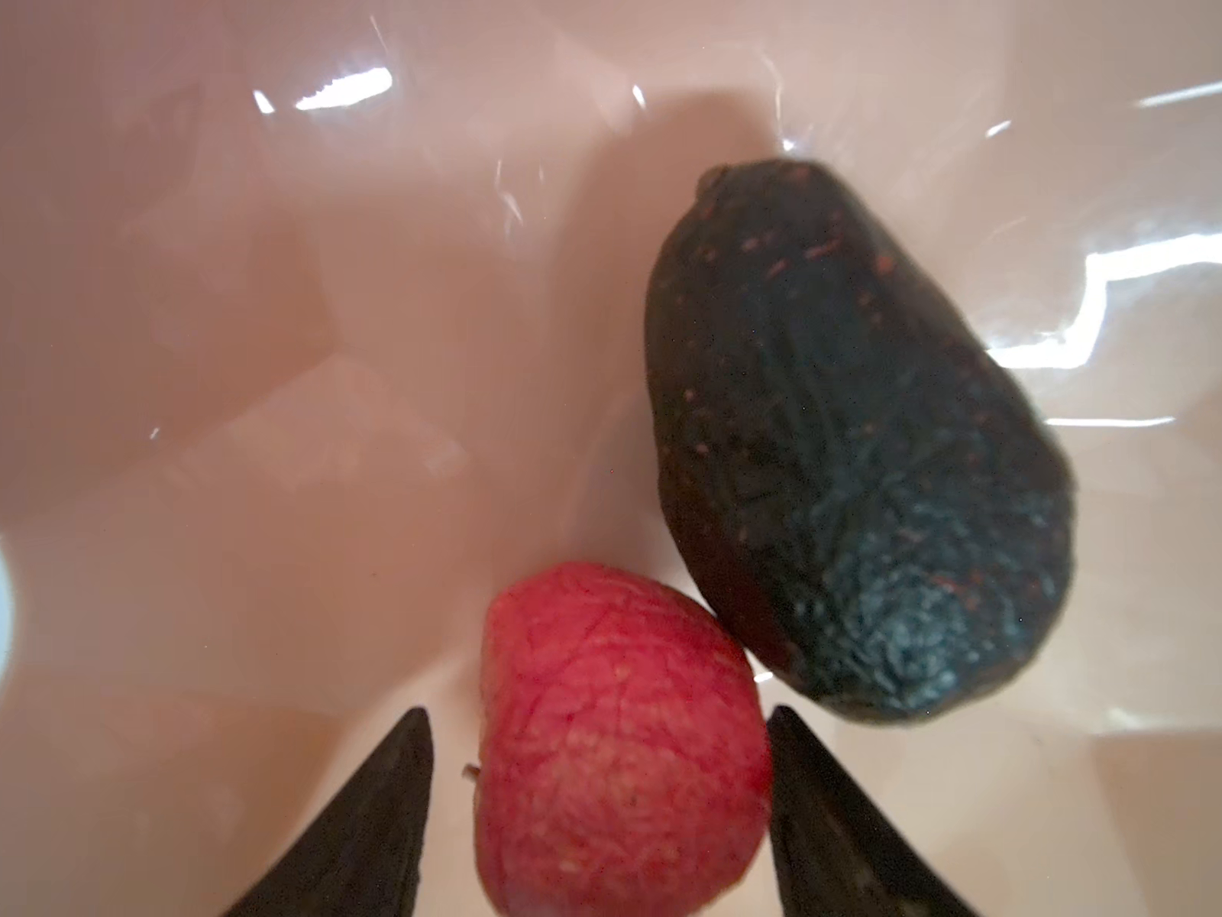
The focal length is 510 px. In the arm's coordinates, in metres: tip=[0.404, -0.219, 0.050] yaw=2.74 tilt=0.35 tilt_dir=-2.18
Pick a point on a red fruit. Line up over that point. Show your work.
Red fruit: pixel (626, 759)
Where the gripper would land: (588, 746)
Offset right in the picture ≈ 0.004 m
Offset up in the picture ≈ 0.011 m, after correcting for the viewing angle (in raw pixels, the point is below the landing spot)
Picture right, in the arm's axes = (cos(yaw), sin(yaw)) = (cos(2.74), sin(2.74)) = (-0.920, 0.391)
Picture up, in the arm's axes = (-sin(yaw), cos(yaw)) = (-0.391, -0.920)
Move = offset right · picture right + offset up · picture up = 0.004 · (-0.920, 0.391) + 0.011 · (-0.391, -0.920) = (-0.008, -0.009) m
New position = tip + move = (0.404, -0.219) + (-0.008, -0.009) = (0.396, -0.228) m
Distance to move = √((-0.008)² + (-0.009)²) = 0.012 m
Lined up before the move (within 0.02 m)? 0.012 < 0.02, so yes
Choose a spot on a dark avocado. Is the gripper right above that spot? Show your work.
Dark avocado: pixel (774, 403)
Where the gripper would land: (588, 746)
Offset right in the picture ≈ 0.026 m
Offset up in the picture ≈ 0.059 m
Picture right, in the arm's axes = (cos(yaw), sin(yaw)) = (cos(2.74), sin(2.74)) = (-0.920, 0.391)
Picture up, in the arm's axes = (-sin(yaw), cos(yaw)) = (-0.391, -0.920)
Move = offset right · picture right + offset up · picture up = 0.026 · (-0.920, 0.391) + 0.059 · (-0.391, -0.920) = (-0.047, -0.044) m
New position = tip + move = (0.404, -0.219) + (-0.047, -0.044) = (0.357, -0.263) m
Distance to move = √((-0.047)² + (-0.044)²) = 0.064 m
Lined up (within 0.02 m)? 0.064 ≥ 0.02, so no
